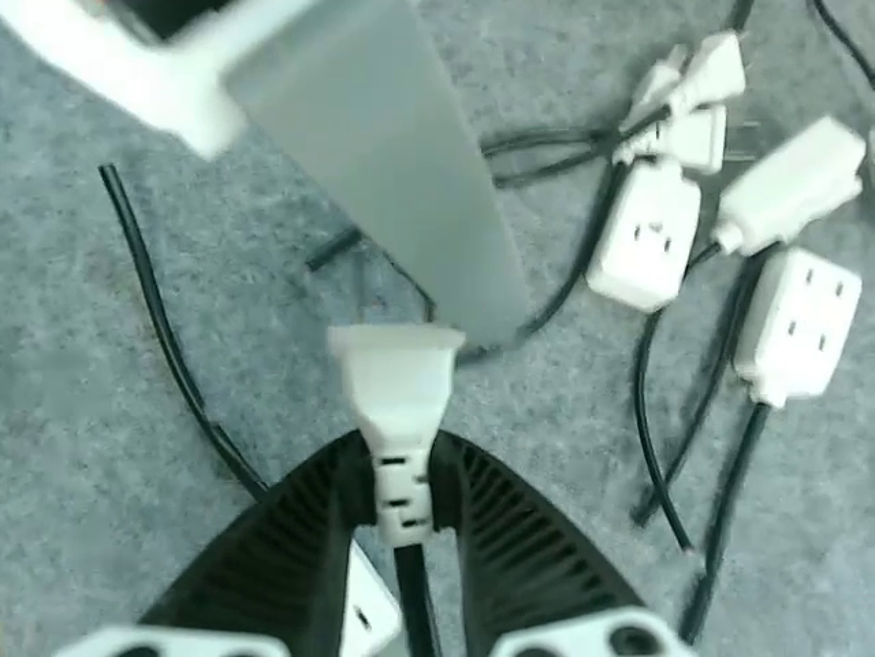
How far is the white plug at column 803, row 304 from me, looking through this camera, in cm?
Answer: around 22.1 centimetres
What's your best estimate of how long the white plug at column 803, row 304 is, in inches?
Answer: around 2.2 inches
